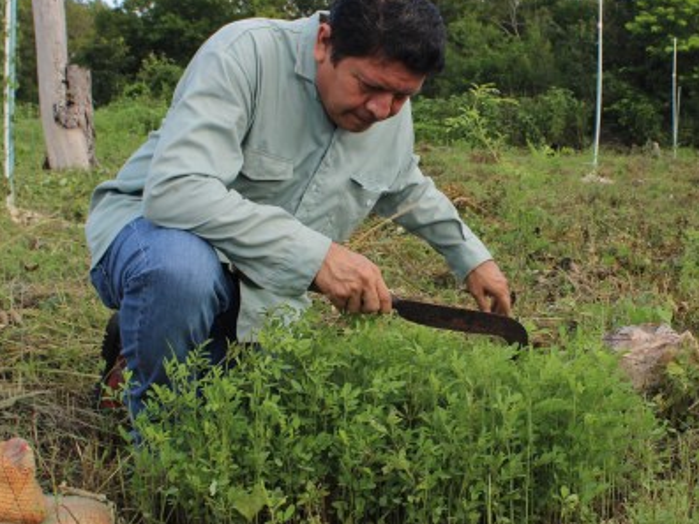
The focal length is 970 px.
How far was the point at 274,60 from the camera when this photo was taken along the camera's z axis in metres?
2.67

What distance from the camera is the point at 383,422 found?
2.31 metres

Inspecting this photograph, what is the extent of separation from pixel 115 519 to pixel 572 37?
1104 inches

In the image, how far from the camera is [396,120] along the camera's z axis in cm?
288

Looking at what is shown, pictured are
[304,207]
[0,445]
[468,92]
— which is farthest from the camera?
[468,92]

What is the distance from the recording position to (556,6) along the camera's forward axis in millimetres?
31879

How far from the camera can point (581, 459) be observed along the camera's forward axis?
227 centimetres

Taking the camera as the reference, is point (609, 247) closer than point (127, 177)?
No

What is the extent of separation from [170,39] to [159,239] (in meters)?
30.0

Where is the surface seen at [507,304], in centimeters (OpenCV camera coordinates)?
(47, 13, 286)

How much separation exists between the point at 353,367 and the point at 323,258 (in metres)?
0.28

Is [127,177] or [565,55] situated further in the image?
[565,55]

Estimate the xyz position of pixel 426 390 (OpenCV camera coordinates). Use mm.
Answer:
(184, 306, 2311)

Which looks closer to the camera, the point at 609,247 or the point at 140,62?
the point at 609,247

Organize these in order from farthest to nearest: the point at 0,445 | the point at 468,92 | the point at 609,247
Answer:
1. the point at 468,92
2. the point at 609,247
3. the point at 0,445

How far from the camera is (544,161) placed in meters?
11.8

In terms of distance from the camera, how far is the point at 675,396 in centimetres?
285

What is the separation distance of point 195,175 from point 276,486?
79cm

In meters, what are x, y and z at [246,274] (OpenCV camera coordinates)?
(-0.26, 0.03, 2.53)

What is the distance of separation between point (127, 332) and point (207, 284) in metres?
0.25

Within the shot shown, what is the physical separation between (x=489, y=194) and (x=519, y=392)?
17.2ft

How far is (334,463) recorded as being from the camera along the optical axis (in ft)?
7.81

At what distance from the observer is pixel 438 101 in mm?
26443
